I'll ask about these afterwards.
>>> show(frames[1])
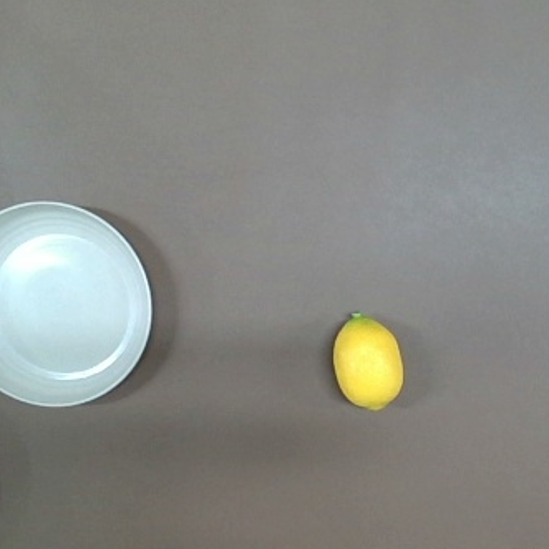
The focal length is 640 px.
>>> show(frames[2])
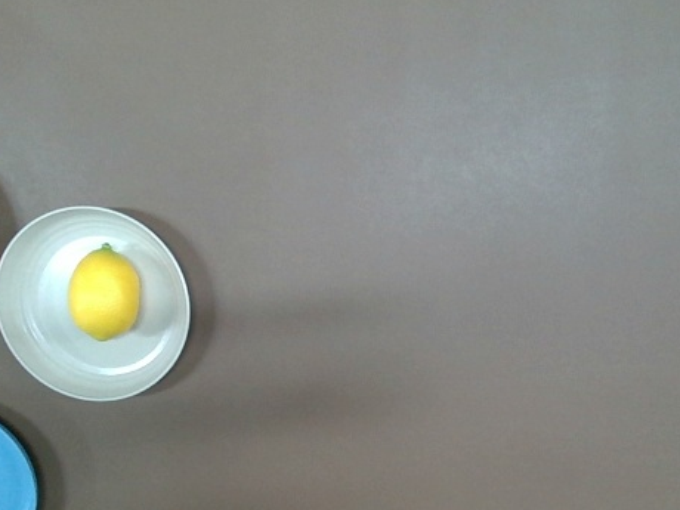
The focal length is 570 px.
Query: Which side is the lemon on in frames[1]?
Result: right
